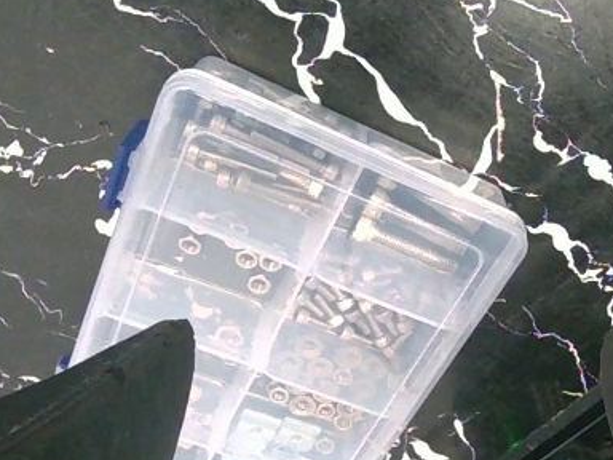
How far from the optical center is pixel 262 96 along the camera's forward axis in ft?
0.762

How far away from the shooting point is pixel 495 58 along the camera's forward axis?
0.814 feet

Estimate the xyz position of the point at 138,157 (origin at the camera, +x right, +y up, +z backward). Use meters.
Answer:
(-0.053, 0.023, -0.234)

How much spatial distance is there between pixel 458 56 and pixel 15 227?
19.3 centimetres

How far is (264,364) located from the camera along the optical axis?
0.283 metres

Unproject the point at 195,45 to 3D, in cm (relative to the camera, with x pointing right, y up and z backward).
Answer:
(-3.8, 6.6, -25.8)

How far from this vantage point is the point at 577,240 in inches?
11.11

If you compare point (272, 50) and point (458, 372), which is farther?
point (458, 372)

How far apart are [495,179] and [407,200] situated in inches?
2.15

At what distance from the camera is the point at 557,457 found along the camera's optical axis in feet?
1.121

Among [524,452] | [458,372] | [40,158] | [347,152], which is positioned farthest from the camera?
[524,452]

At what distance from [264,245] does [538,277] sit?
12.4 cm

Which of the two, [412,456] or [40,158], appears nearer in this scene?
[40,158]

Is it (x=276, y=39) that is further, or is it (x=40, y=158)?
(x=40, y=158)

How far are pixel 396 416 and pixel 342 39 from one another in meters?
0.152

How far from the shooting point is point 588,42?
0.241 meters

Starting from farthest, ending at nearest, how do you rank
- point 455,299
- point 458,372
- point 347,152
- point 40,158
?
point 458,372 > point 40,158 > point 455,299 > point 347,152

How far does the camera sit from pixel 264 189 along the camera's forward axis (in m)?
0.240

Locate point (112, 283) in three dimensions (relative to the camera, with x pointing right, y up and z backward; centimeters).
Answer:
(-6.8, -1.9, -26.0)

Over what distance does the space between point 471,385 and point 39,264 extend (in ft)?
0.666

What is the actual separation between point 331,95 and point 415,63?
3.4 cm

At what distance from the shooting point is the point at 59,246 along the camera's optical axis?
1.006ft

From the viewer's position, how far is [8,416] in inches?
3.81
